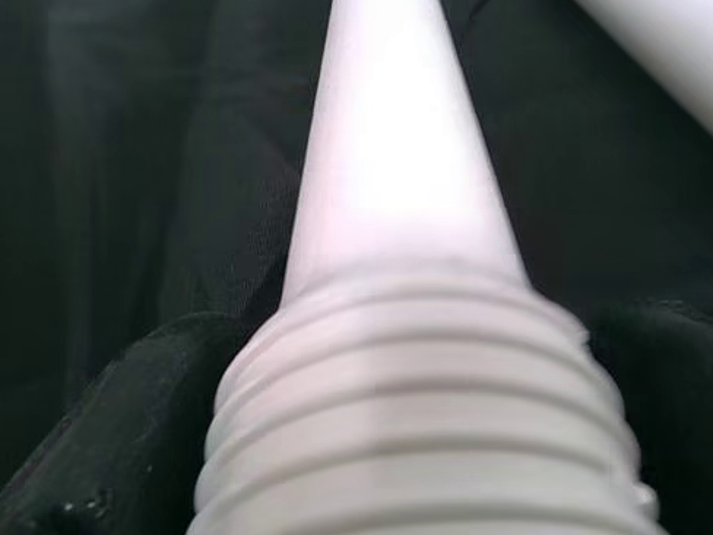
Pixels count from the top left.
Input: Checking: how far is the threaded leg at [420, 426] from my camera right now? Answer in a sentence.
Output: From the lens, the threaded leg at [420, 426] is about 5.6 centimeters away.
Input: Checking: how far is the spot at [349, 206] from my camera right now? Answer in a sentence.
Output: From the lens, the spot at [349, 206] is about 9.1 centimeters away.
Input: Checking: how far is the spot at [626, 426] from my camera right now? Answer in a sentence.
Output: From the lens, the spot at [626, 426] is about 7.4 centimeters away.
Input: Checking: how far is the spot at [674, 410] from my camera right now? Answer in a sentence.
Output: From the lens, the spot at [674, 410] is about 6.8 centimeters away.
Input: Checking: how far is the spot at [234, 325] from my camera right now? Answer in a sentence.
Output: From the lens, the spot at [234, 325] is about 8.1 centimeters away.
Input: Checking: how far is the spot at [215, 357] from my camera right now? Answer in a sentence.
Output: From the lens, the spot at [215, 357] is about 7.5 centimeters away.
